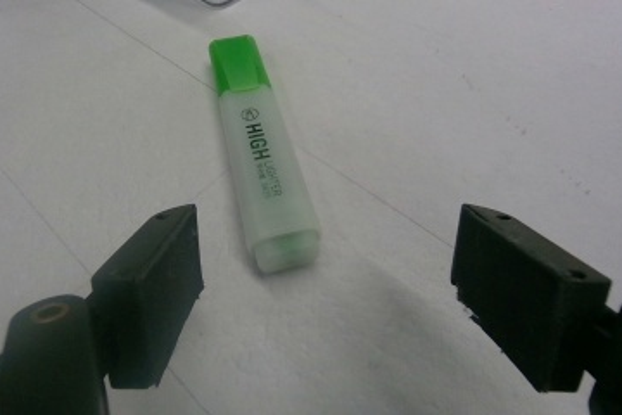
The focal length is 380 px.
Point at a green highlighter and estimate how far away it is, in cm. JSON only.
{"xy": [279, 220], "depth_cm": 12.6}
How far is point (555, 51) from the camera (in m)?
0.19
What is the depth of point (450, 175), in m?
0.15
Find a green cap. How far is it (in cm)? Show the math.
Location: (239, 68)
Edges: (214, 69), (262, 58)
Size in pixels = sqrt((262 - 214)^2 + (69 - 58)^2) = 49 px
True size ≈ 2.2 cm
Distance = focal length * true size / size in pixels = 380 * 2.2 / 49 = 17.1 cm
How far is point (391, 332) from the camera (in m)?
0.12
